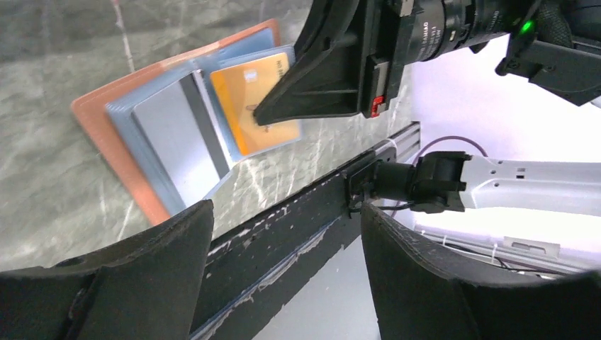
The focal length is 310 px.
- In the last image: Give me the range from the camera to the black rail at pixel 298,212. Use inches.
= 14.3
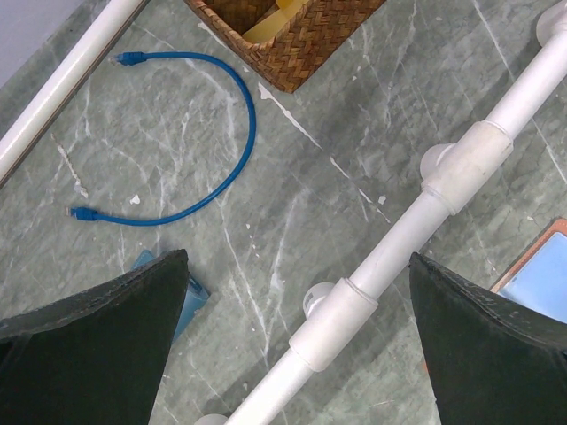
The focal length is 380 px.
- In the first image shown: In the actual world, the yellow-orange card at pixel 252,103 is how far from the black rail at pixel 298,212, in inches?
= 6.4
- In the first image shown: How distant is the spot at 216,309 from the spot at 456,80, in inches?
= 25.6
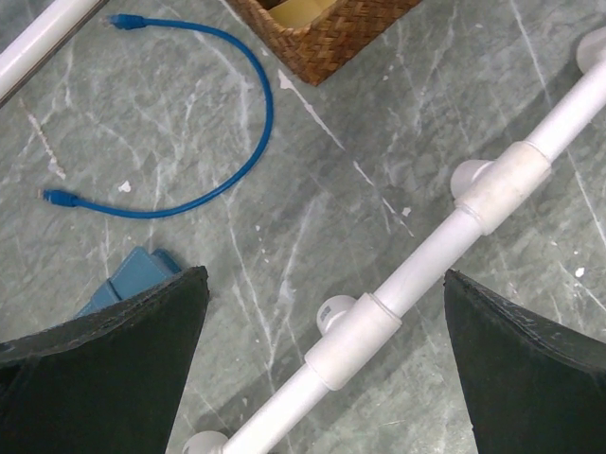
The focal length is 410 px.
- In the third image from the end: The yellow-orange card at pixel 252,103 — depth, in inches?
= 9.5
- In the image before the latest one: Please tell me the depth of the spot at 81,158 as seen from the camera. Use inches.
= 18.0
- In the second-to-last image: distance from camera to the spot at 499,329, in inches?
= 2.9
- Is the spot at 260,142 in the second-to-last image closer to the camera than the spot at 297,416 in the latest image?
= No.
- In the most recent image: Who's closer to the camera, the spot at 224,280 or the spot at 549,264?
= spot at 549,264
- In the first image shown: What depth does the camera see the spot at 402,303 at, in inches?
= 3.5
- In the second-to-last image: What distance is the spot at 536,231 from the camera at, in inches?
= 11.2
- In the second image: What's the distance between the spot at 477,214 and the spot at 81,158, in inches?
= 16.7
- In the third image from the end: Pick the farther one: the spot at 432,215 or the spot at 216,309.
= spot at 432,215
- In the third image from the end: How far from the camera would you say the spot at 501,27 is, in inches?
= 8.5
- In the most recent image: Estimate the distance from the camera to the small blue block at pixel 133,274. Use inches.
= 13.6
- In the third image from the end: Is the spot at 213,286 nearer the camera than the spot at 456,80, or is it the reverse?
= spot at 213,286
